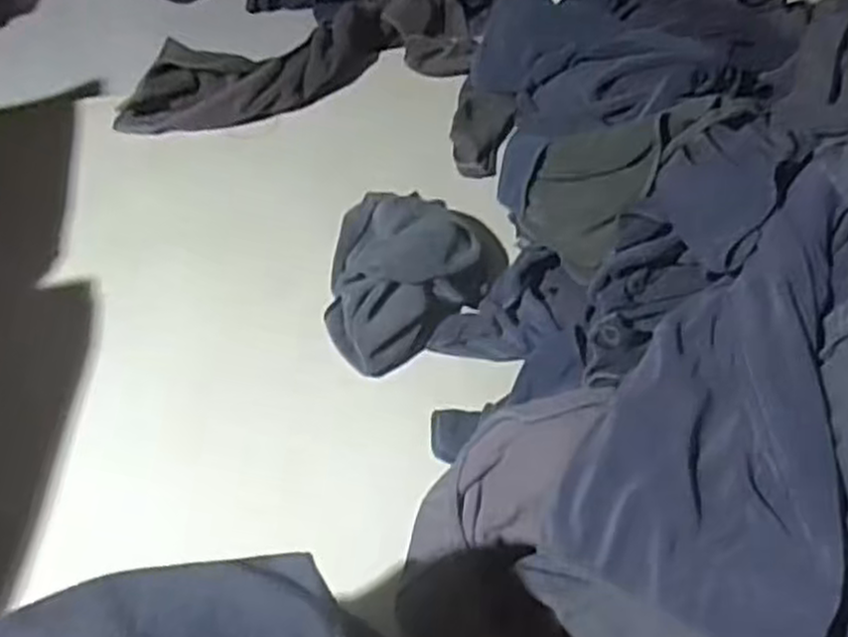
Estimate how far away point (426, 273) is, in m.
0.764
